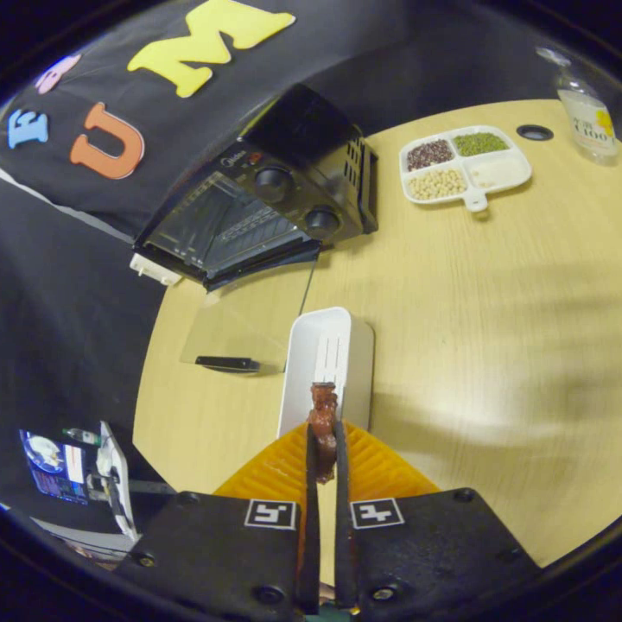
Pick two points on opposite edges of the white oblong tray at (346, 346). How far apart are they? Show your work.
Physical span: about 8.1 cm
Edges: (284, 370), (372, 375)
Apparent span = sqrt((372 - 284)^2 + (375 - 370)^2) = 88 px
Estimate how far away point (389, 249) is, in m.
0.299
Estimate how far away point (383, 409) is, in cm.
23.0
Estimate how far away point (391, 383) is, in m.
0.237
